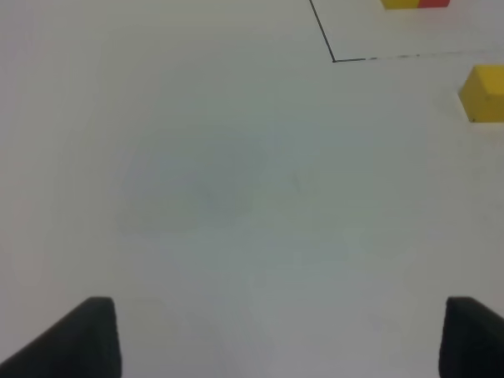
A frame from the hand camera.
From the fingertips, the distance to the yellow cube at (493, 91) comes to 392 millimetres.
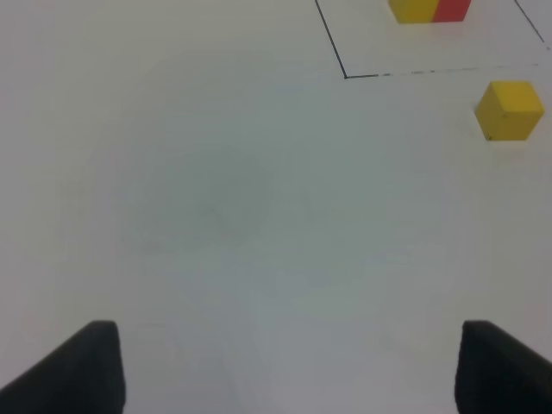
From the fingertips, the distance to the yellow cube at (511, 109) comes to 391 millimetres.
